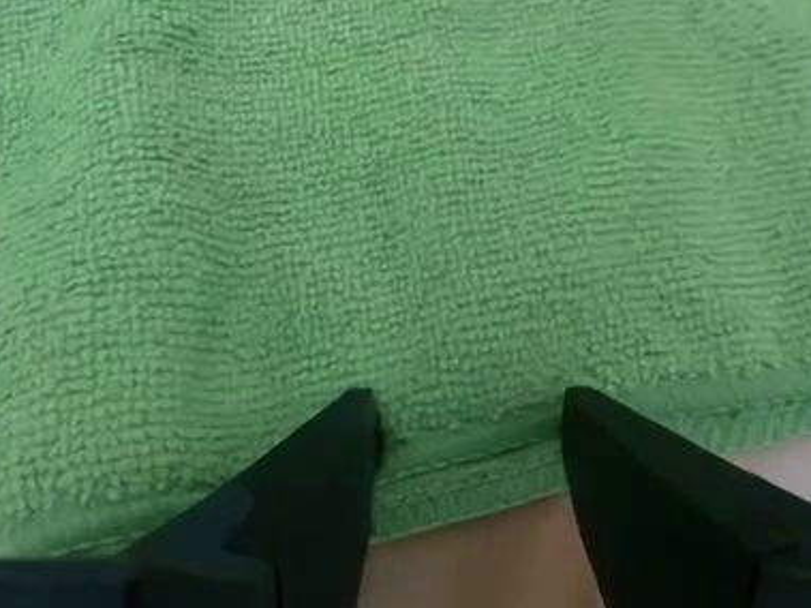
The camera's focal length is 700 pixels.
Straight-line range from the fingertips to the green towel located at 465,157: 4.4 centimeters.
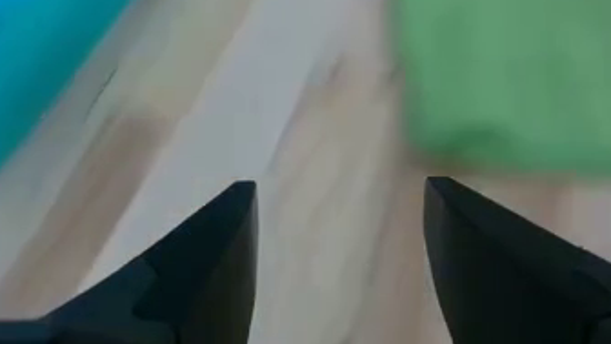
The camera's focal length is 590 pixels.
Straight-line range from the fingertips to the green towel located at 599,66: 25.0 centimeters.
